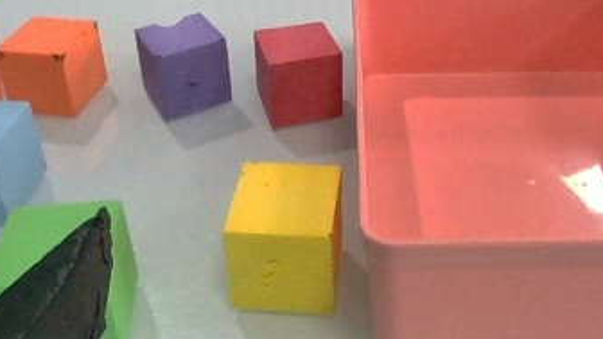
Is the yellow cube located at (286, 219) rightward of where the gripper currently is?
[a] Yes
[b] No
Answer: [b]
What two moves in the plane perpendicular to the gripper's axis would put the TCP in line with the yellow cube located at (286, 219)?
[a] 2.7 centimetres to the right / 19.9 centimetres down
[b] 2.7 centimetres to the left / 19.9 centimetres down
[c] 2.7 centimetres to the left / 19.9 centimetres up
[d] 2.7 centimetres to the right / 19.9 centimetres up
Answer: [b]
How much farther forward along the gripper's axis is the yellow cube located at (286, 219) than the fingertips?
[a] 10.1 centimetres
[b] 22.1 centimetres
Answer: [b]
